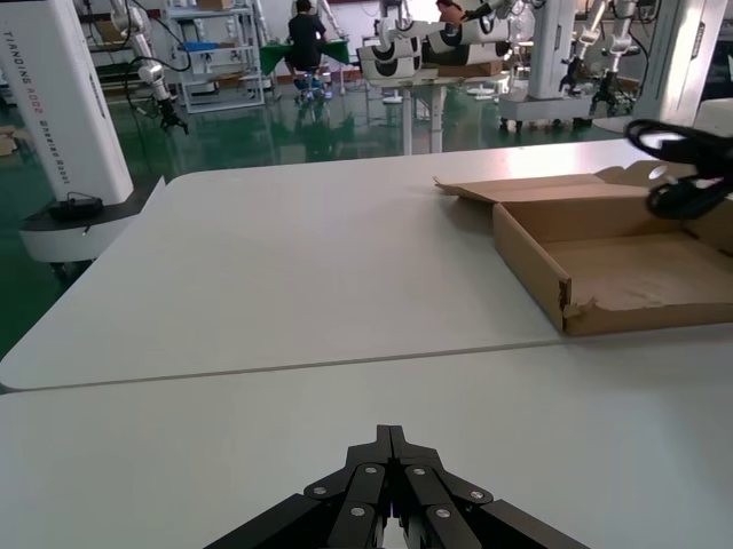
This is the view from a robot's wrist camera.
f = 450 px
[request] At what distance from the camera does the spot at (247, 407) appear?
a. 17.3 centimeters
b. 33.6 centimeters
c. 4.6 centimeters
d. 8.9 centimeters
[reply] b
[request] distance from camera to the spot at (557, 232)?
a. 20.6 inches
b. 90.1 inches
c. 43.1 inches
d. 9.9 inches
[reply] a
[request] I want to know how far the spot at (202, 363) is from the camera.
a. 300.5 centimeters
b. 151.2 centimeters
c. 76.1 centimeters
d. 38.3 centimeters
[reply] d
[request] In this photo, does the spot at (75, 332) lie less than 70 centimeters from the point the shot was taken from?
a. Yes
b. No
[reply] a
